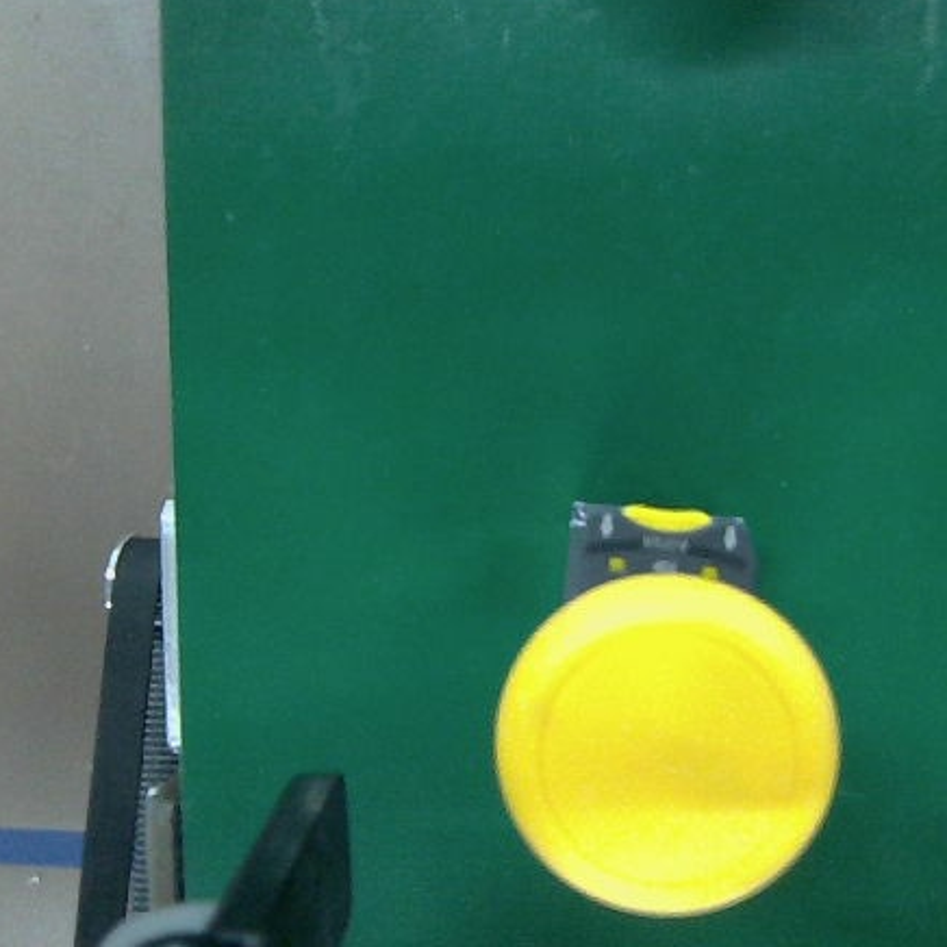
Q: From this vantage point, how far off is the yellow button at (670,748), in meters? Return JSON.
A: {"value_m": 0.140}
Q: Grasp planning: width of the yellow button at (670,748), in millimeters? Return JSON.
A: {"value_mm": 47}
